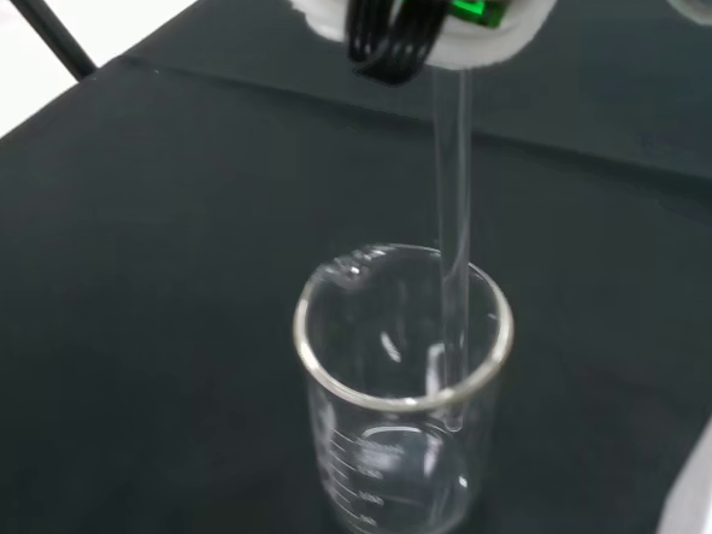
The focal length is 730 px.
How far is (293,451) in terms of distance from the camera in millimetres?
307

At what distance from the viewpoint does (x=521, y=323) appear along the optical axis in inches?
13.82

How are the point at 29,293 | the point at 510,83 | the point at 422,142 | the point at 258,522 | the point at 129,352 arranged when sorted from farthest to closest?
the point at 510,83
the point at 422,142
the point at 29,293
the point at 129,352
the point at 258,522

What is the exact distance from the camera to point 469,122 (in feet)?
1.53

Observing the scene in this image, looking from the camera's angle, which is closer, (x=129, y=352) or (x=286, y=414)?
(x=286, y=414)

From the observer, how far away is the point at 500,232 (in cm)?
39.8

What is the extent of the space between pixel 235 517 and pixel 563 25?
440 millimetres

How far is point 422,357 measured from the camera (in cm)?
27.5

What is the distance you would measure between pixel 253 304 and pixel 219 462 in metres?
0.09

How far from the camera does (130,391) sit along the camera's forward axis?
0.33 metres

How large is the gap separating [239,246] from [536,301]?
15.9cm

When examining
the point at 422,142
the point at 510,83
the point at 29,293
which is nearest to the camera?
the point at 29,293

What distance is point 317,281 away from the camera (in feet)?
0.80

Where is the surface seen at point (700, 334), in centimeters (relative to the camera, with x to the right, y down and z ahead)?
(15.8, 3.1, 34.2)

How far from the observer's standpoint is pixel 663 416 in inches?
12.29

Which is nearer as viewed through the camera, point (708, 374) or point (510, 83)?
point (708, 374)

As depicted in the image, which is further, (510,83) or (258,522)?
(510,83)

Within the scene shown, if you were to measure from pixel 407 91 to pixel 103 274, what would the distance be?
23.9 centimetres

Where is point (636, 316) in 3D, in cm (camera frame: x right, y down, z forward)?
(13.3, 2.3, 35.2)

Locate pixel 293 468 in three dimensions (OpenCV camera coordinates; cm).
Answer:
(-2.6, 8.2, 30.1)

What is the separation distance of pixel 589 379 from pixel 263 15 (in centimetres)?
41.0

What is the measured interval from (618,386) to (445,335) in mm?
104

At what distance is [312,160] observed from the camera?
0.45 metres
